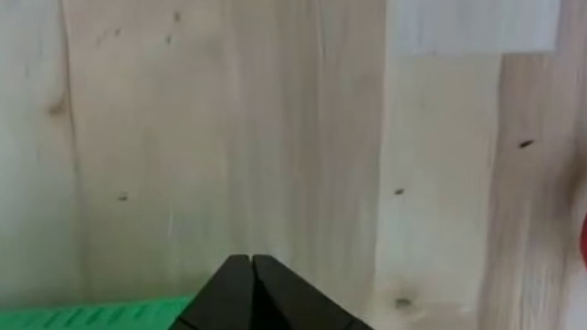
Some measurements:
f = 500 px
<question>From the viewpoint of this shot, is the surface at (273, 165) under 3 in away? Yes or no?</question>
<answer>No.</answer>
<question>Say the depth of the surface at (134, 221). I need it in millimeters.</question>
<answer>Roughly 150 mm.</answer>
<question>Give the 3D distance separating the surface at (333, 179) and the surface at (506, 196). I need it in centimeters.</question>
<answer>Roughly 4.9 cm.</answer>
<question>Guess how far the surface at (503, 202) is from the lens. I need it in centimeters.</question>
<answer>Roughly 15.5 cm.</answer>
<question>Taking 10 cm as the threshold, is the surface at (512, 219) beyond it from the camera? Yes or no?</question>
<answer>Yes.</answer>
